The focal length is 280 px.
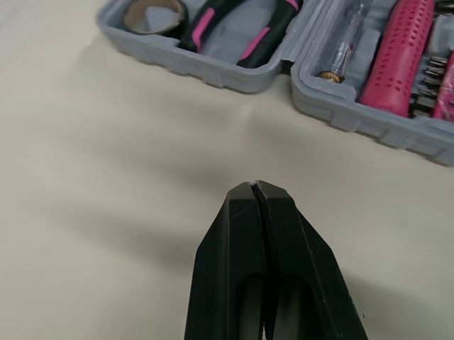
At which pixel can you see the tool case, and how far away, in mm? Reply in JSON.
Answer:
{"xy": [234, 74], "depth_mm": 155}

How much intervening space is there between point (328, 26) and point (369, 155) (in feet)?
0.255

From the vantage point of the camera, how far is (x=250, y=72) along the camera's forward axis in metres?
0.152

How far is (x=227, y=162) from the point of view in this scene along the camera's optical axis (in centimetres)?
14.7

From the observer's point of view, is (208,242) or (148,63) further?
(148,63)

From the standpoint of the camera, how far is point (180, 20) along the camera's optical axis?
180 millimetres

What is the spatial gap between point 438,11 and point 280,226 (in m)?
0.185

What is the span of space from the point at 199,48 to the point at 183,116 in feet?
0.148

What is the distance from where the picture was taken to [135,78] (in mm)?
175

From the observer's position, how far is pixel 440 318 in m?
0.112

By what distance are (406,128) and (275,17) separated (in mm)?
100

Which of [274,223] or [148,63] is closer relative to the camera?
[274,223]

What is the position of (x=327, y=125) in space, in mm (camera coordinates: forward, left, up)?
(152, -54, 23)

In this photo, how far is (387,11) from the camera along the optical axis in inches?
6.76

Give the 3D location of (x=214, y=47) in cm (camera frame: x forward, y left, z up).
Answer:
(17.0, 0.8, 7.3)

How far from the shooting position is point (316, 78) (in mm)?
143

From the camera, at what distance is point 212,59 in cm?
15.7

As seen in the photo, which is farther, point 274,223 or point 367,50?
point 367,50
